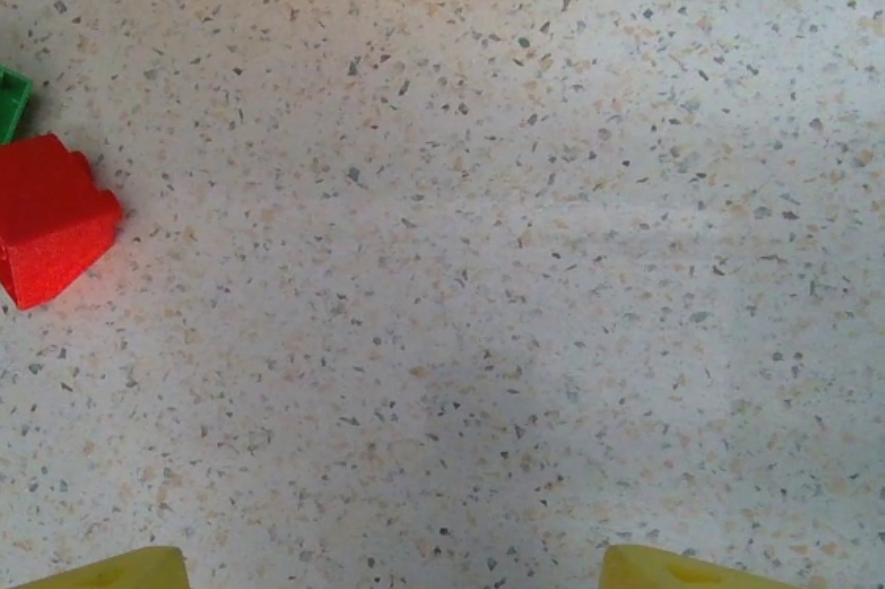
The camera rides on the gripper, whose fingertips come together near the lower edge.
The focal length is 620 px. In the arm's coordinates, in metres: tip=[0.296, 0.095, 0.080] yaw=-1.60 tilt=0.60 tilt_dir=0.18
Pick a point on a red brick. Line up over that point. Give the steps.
Red brick: pixel (32, 216)
Going straight down, the gripper lands at: (428, 511)
Gap right in the image ≈ -0.100 m
Gap up in the image ≈ 0.076 m
Image right, in the arm's axes = (cos(yaw), sin(yaw)) = (cos(-1.60), sin(-1.60)) = (-0.029, -1.000)
Image up, in the arm's axes = (-sin(yaw), cos(yaw)) = (1.000, -0.029)
Move = gap right * image right + gap up * image up = -0.100 * (-0.029, -1.000) + 0.076 * (1.000, -0.029) = (0.079, 0.098) m
New position = tip + move = (0.296, 0.095) + (0.079, 0.098) = (0.375, 0.193) m
Distance to move = sqrt(0.079^2 + 0.098^2) = 0.126 m
Lined up before moving (within 0.02 m)? 0.126 >= 0.02, so no
